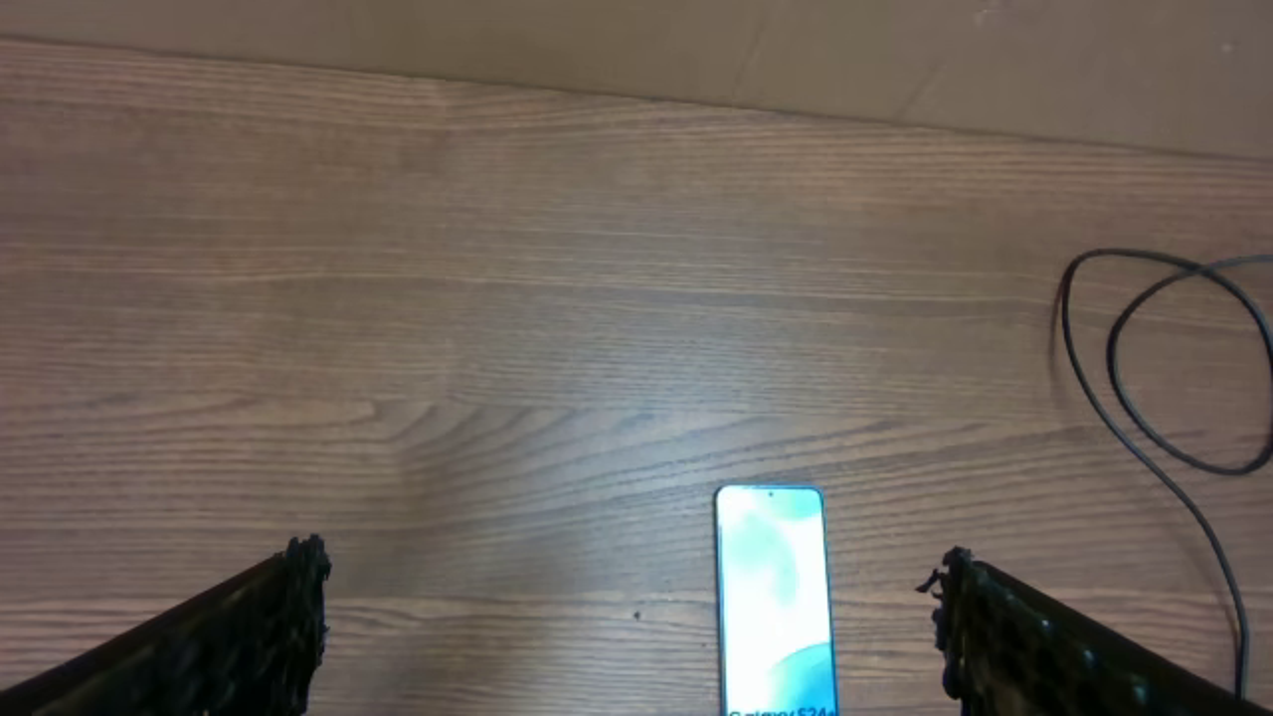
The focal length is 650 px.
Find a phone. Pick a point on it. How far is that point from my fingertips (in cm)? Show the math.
Where the fingertips would meet: at (632, 587), depth ≈ 9.5 cm
Phone: at (770, 524), depth ≈ 43.7 cm
Forward = object depth − fingertip depth = 43.7 − 9.5 = 34.2 cm
Right of the fingertips ≈ 9.0 cm
Down from the fingertips ≈ 7.8 cm
Distance = √(forward² + right² + down²) = √(34.2² + 9.0² + 7.8²) = 36.2 cm
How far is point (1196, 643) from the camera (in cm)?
46.7
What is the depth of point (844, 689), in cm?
42.3
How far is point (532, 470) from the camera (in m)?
0.43
